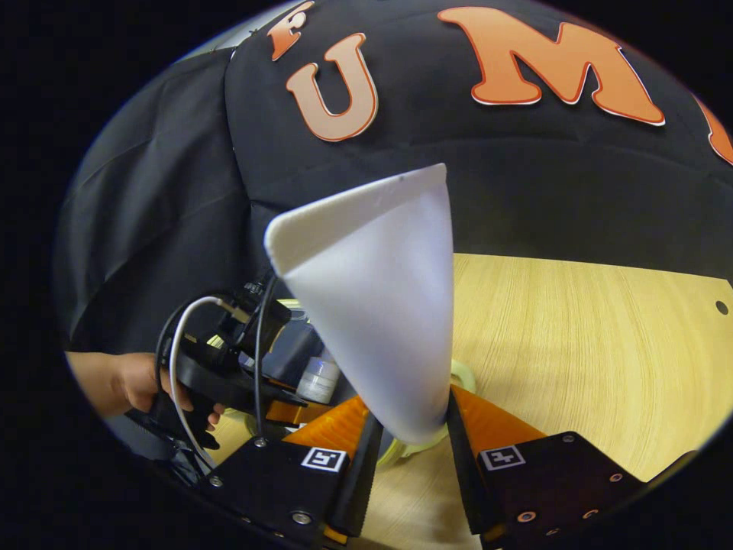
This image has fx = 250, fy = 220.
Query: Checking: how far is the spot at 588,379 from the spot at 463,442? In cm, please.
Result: 30.0 cm
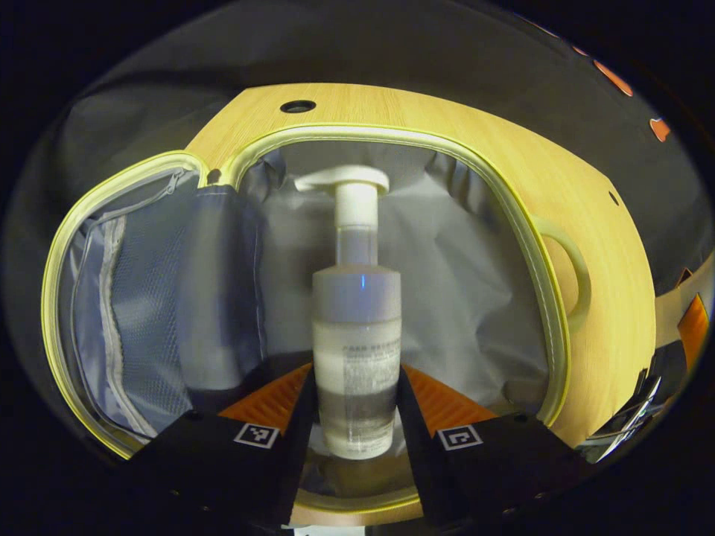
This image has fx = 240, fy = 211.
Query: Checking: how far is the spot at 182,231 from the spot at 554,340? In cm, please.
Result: 28.1 cm
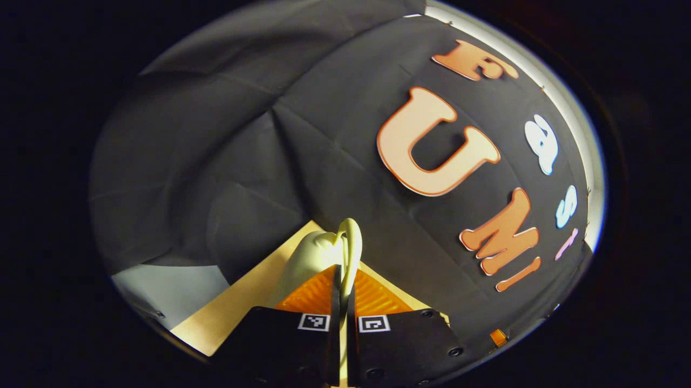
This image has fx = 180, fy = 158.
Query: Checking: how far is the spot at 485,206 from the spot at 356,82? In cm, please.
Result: 64.1 cm
